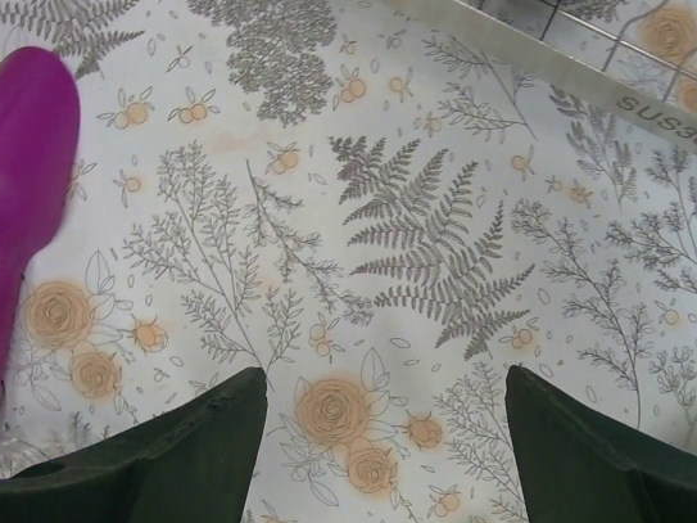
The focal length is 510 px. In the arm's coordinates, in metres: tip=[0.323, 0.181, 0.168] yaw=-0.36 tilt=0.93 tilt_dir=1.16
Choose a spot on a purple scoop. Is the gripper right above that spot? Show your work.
Purple scoop: pixel (28, 102)
Spot straight below the gripper: (373, 361)
Error right in the picture ≈ -0.192 m
Error up in the picture ≈ 0.145 m
Picture right, in the arm's axes = (cos(yaw), sin(yaw)) = (cos(-0.36), sin(-0.36)) = (0.936, -0.352)
Picture up, in the arm's axes = (-sin(yaw), cos(yaw)) = (0.352, 0.936)
Move = error right × picture right + error up × picture up = -0.192 × (0.936, -0.352) + 0.145 × (0.352, 0.936) = (-0.129, 0.203) m
New position = tip + move = (0.323, 0.181) + (-0.129, 0.203) = (0.194, 0.384) m
Distance to move = √((-0.129)² + 0.203²) = 0.241 m
Lined up (within 0.02 m)? 0.241 ≥ 0.02, so no
